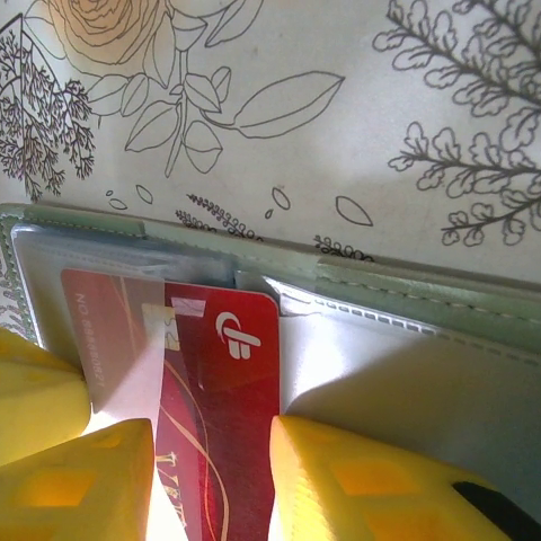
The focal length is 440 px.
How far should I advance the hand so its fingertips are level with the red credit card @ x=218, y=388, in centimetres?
Roughly 0.7 cm.

